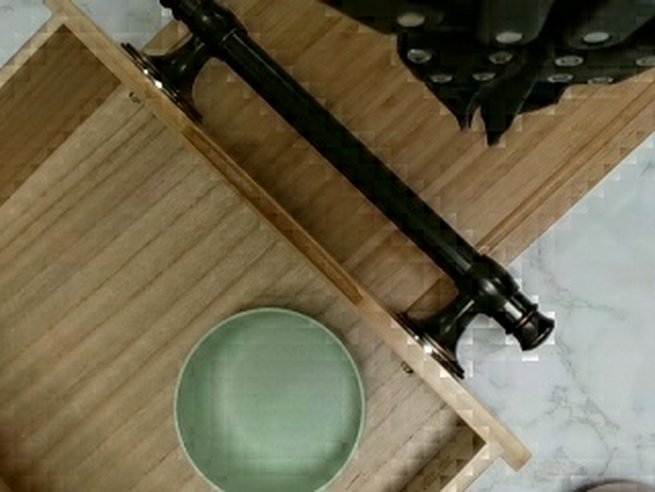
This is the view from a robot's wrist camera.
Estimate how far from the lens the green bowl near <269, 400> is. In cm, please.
About 41.5 centimetres from the camera.
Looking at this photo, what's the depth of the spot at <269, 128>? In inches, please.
About 17.7 inches from the camera.
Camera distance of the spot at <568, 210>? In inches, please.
Roughly 16.6 inches.
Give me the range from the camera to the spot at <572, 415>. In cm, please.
Roughly 42.9 centimetres from the viewpoint.
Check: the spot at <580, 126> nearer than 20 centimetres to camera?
No.
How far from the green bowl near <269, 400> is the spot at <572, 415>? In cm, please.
About 20.7 centimetres, straight-line.
